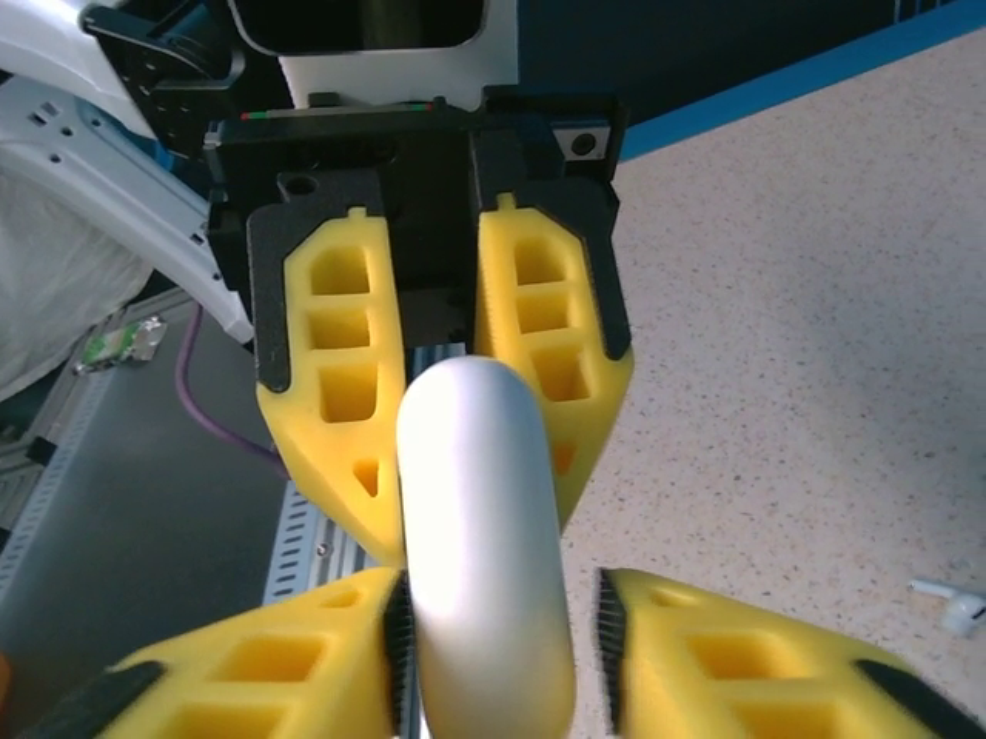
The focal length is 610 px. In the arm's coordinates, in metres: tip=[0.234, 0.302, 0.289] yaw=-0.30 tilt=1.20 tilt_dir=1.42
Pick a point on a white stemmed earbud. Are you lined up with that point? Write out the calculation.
White stemmed earbud: pixel (952, 604)
Going straight down, the gripper lands at: (504, 599)
Gap right in the picture ≈ 0.132 m
Gap up in the picture ≈ 0.070 m
Picture right, in the arm's axes = (cos(yaw), sin(yaw)) = (cos(-0.30), sin(-0.30)) = (0.955, -0.296)
Picture up, in the arm's axes = (-sin(yaw), cos(yaw)) = (0.296, 0.955)
Move = gap right × picture right + gap up × picture up = 0.132 × (0.955, -0.296) + 0.070 × (0.296, 0.955) = (0.147, 0.028) m
Target = tip + move = (0.234, 0.302) + (0.147, 0.028) = (0.381, 0.330) m
Distance to move = √(0.147² + 0.028²) = 0.150 m
Lined up (within 0.02 m)? 0.150 ≥ 0.02, so no
